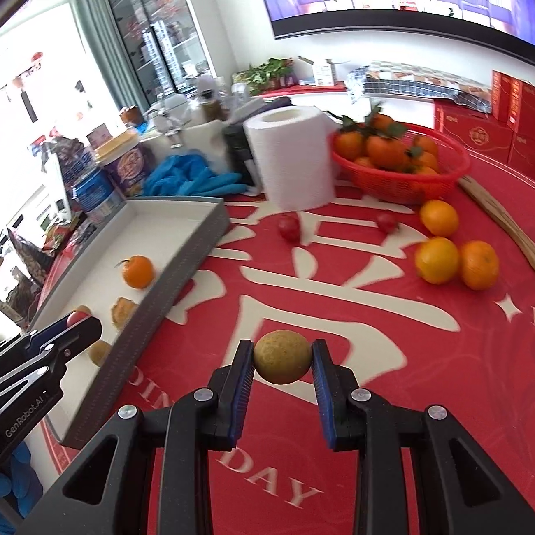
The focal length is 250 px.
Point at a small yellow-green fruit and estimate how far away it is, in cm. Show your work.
Location: (283, 353)
Endpoints: (282, 330), (282, 384)
Size in pixels = 384 - 330 = 54 px
Physical size: about 2.4 cm
Depth = focal length * physical size / size in pixels = 250 * 2.4 / 54 = 11.1 cm
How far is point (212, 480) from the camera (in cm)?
12.3
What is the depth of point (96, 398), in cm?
14.5
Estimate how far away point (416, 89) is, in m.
0.95
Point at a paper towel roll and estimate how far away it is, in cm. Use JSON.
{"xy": [287, 140], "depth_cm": 20.4}
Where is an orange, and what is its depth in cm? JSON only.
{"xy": [480, 262], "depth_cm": 14.5}
